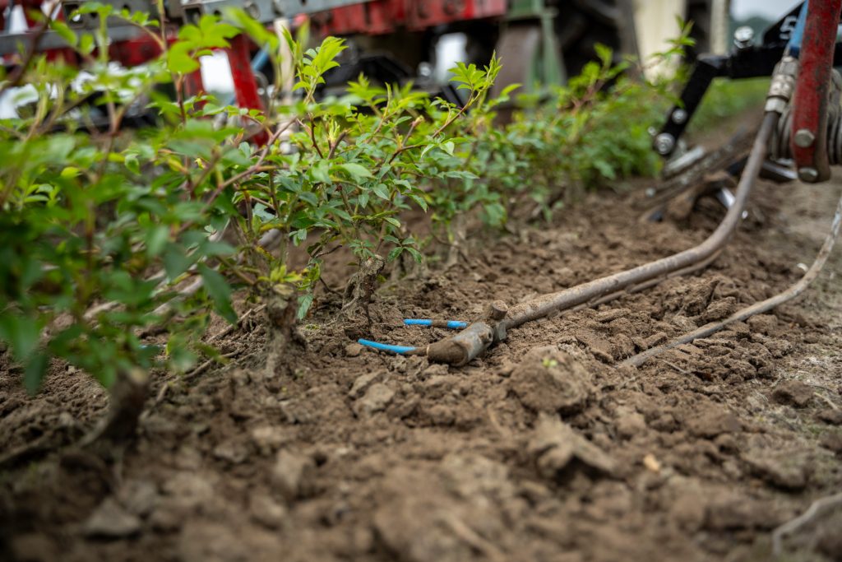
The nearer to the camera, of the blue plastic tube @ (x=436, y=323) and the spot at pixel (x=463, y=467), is the spot at pixel (x=463, y=467).
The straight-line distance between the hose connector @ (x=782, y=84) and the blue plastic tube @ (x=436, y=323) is 67.2 cm.
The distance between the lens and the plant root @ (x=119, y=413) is 75.8 cm.
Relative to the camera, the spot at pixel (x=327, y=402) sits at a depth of 86.4 cm.
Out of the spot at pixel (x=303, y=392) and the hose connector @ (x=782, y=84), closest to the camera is the spot at pixel (x=303, y=392).
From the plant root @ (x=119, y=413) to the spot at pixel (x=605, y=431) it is 46.0 cm.
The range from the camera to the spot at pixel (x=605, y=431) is 84.2 cm.
